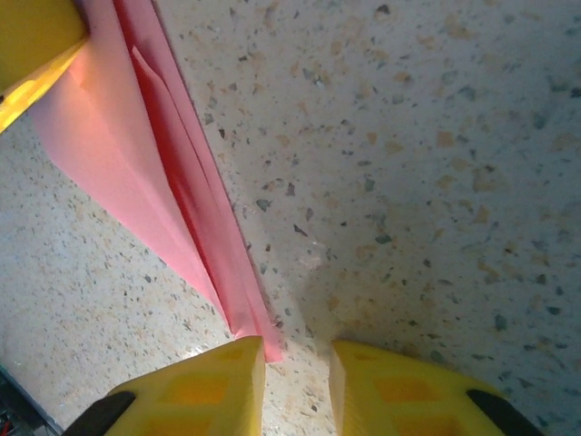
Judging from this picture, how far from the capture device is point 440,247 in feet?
0.223

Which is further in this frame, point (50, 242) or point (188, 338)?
point (50, 242)

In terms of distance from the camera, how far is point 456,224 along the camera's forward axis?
6.5cm

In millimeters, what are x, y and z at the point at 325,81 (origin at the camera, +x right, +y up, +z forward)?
(7, 28, 71)

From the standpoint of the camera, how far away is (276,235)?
0.299 feet

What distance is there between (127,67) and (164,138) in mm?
24

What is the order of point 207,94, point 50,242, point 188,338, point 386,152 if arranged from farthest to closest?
point 50,242
point 188,338
point 207,94
point 386,152

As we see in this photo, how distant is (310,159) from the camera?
0.258ft

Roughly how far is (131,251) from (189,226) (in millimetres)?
43

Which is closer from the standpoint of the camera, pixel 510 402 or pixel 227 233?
pixel 510 402

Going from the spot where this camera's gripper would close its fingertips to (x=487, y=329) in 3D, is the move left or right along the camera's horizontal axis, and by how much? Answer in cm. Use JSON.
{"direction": "right", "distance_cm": 3.6}

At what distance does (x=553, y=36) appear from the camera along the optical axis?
50mm

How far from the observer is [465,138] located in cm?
6.0

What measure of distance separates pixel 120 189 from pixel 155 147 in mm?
31

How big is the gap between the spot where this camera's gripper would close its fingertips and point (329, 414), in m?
0.023

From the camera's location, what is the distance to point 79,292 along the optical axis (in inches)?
7.10

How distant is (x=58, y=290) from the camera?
0.197m

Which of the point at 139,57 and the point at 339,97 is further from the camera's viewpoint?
the point at 139,57

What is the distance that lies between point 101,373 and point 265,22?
20.3 centimetres

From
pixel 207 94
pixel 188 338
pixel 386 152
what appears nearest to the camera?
pixel 386 152

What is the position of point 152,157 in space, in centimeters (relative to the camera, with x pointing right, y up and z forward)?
(-4.3, 2.0, 10.9)

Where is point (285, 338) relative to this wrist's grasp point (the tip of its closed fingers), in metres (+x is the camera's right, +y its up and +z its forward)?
(-0.003, 0.001, 0.008)

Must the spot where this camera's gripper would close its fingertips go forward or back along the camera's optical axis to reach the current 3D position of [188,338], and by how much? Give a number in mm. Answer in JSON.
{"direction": "forward", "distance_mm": 39}

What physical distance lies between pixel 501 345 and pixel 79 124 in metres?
0.147

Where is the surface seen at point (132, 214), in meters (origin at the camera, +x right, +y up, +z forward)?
(-0.058, 0.002, 0.128)

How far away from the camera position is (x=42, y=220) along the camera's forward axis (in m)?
0.180
